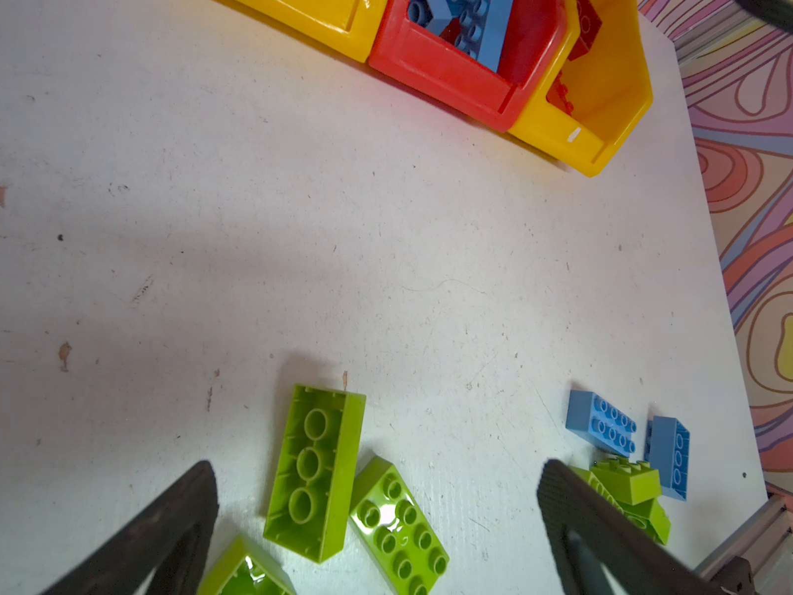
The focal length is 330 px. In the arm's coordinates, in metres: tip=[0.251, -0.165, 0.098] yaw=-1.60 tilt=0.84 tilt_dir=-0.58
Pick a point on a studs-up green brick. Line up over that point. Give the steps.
Studs-up green brick: at (399, 538)
Where the gripper would land: (291, 438)
Offset right in the picture ≈ 0.057 m
Offset up in the picture ≈ -0.050 m
Picture right, in the arm's axes = (cos(yaw), sin(yaw)) = (cos(-1.60), sin(-1.60)) = (-0.029, -1.000)
Picture up, in the arm's axes = (-sin(yaw), cos(yaw)) = (1.000, -0.029)
Move = offset right × picture right + offset up × picture up = 0.057 × (-0.029, -1.000) + (-0.050) × (1.000, -0.029) = (-0.052, -0.056) m
Goal = tip + move = (0.251, -0.165) + (-0.052, -0.056) = (0.199, -0.221) m
Distance to move = √((-0.052)² + (-0.056)²) = 0.076 m
Lined up already (within 0.02 m)? 0.076 ≥ 0.02, so no
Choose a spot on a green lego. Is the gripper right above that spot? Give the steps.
Green lego: at (244, 573)
Where the gripper would land: (291, 438)
Offset right in the picture ≈ -0.019 m
Offset up in the picture ≈ -0.046 m
Picture right, in the arm's axes = (cos(yaw), sin(yaw)) = (cos(-1.60), sin(-1.60)) = (-0.029, -1.000)
Picture up, in the arm's axes = (-sin(yaw), cos(yaw)) = (1.000, -0.029)
Move = offset right × picture right + offset up × picture up = -0.019 × (-0.029, -1.000) + (-0.046) × (1.000, -0.029) = (-0.045, 0.020) m
Goal = tip + move = (0.251, -0.165) + (-0.045, 0.020) = (0.206, -0.145) m
Distance to move = √((-0.045)² + 0.020²) = 0.049 m
Lined up (within 0.02 m)? 0.049 ≥ 0.02, so no
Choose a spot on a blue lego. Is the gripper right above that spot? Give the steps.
Blue lego: at (598, 422)
Where the gripper would land: (291, 438)
Offset right in the picture ≈ 0.242 m
Offset up in the picture ≈ -0.009 m (as if seen from straight overhead; perspective puts the point's pixel above the landing spot)
Picture right, in the arm's axes = (cos(yaw), sin(yaw)) = (cos(-1.60), sin(-1.60)) = (-0.029, -1.000)
Picture up, in the arm's axes = (-sin(yaw), cos(yaw)) = (1.000, -0.029)
Move = offset right × picture right + offset up × picture up = 0.242 × (-0.029, -1.000) + (-0.009) × (1.000, -0.029) = (-0.016, -0.242) m
Goal = tip + move = (0.251, -0.165) + (-0.016, -0.242) = (0.235, -0.407) m
Distance to move = √((-0.016)² + (-0.242)²) = 0.243 m
Lined up (within 0.02 m)? 0.243 ≥ 0.02, so no
